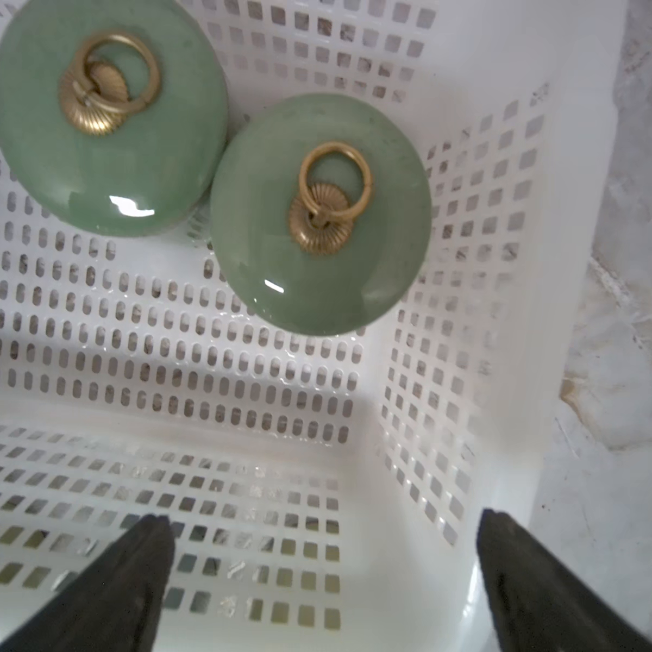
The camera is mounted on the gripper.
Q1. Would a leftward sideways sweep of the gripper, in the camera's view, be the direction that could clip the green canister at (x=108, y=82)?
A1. yes

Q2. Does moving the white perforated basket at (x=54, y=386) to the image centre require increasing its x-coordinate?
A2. yes

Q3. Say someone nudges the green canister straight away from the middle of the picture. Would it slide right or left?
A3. left

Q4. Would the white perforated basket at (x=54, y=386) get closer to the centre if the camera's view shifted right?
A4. no

